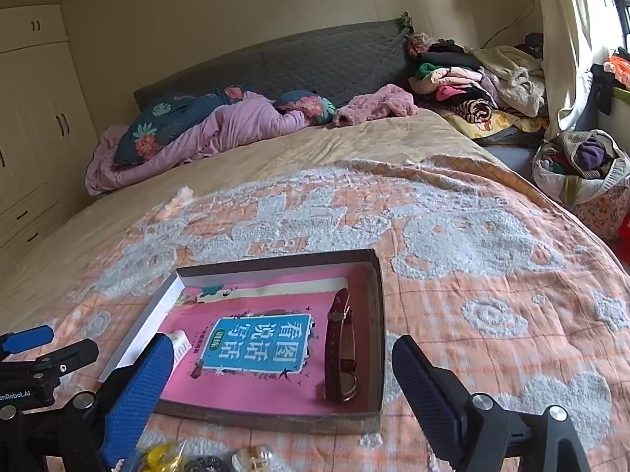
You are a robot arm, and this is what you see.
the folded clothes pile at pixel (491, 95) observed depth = 111.7 centimeters
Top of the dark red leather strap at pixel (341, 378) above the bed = 7.0 centimeters
